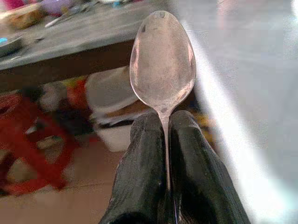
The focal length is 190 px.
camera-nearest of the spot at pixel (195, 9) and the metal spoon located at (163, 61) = The metal spoon located at (163, 61).
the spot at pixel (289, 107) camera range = 15 centimetres.
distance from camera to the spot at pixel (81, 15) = 75 centimetres.
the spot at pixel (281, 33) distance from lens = 26 centimetres.
